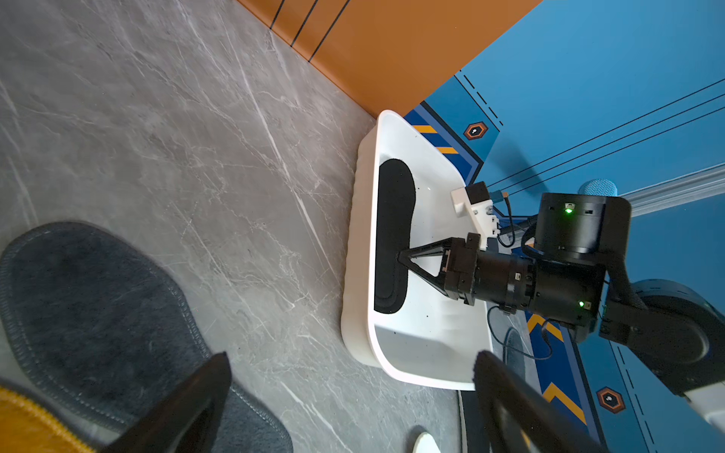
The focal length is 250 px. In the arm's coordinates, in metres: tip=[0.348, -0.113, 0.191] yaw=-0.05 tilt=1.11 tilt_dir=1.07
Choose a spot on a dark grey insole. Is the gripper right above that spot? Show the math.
Dark grey insole: at (104, 337)
Where the gripper would land: (218, 364)
Error right in the picture ≈ -0.077 m
Error up in the picture ≈ 0.016 m
Picture right, in the arm's axes = (cos(yaw), sin(yaw)) = (cos(-0.05), sin(-0.05)) = (0.999, -0.050)
Picture up, in the arm's axes = (-sin(yaw), cos(yaw)) = (0.050, 0.999)
Move = error right × picture right + error up × picture up = -0.077 × (0.999, -0.050) + 0.016 × (0.050, 0.999) = (-0.076, 0.020) m
New position = tip + move = (0.348, -0.113) + (-0.076, 0.020) = (0.272, -0.093) m
Length of the move = √((-0.076)² + 0.020²) = 0.079 m
Lined up (within 0.02 m)? 0.079 ≥ 0.02, so no
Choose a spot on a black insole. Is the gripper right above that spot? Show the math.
Black insole: at (396, 184)
Where the gripper would land: (218, 364)
Error right in the picture ≈ 0.224 m
Error up in the picture ≈ 0.258 m
Picture right, in the arm's axes = (cos(yaw), sin(yaw)) = (cos(-0.05), sin(-0.05)) = (0.999, -0.050)
Picture up, in the arm's axes = (-sin(yaw), cos(yaw)) = (0.050, 0.999)
Move = error right × picture right + error up × picture up = 0.224 × (0.999, -0.050) + 0.258 × (0.050, 0.999) = (0.237, 0.247) m
New position = tip + move = (0.348, -0.113) + (0.237, 0.247) = (0.585, 0.134) m
Length of the move = √(0.237² + 0.247²) = 0.342 m
Lined up (within 0.02 m)? 0.342 ≥ 0.02, so no
